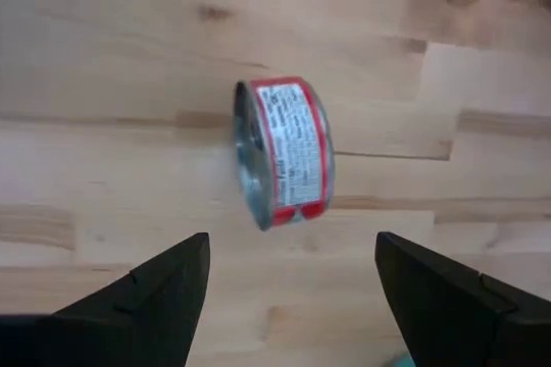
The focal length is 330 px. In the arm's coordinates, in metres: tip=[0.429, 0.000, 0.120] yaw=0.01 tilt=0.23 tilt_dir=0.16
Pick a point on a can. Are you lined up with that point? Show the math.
Can: at (285, 147)
Where the gripper would land: (259, 189)
Offset right in the picture ~ 0.010 m
Offset up in the picture ~ 0.022 m
Picture right, in the arm's axes = (cos(yaw), sin(yaw)) = (cos(0.01), sin(0.01)) = (1.000, 0.010)
Picture up, in the arm's axes = (-sin(yaw), cos(yaw)) = (-0.010, 1.000)
Move = offset right * picture right + offset up * picture up = 0.010 * (1.000, 0.010) + 0.022 * (-0.010, 1.000) = (0.010, 0.022) m
Target = tip + move = (0.429, 0.000) + (0.010, 0.022) = (0.439, 0.022) m
Length of the move = sqrt(0.010**2 + 0.022**2) = 0.024 m
Lined up (within 0.02 m)? 0.024 >= 0.02, so no
